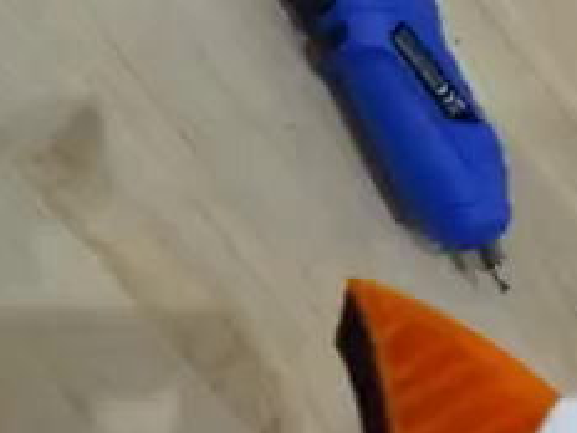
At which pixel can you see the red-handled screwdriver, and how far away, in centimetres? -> no red-handled screwdriver in view
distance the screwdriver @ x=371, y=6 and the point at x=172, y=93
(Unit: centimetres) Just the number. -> 8.2
